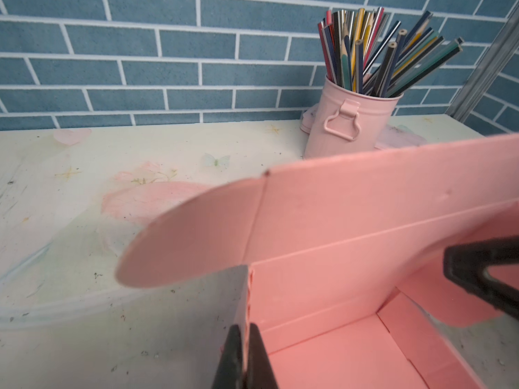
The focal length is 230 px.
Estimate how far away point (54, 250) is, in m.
0.235
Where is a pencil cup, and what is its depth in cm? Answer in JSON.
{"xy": [353, 115], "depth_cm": 28.0}
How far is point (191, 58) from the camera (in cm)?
39.2
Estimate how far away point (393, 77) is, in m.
0.289
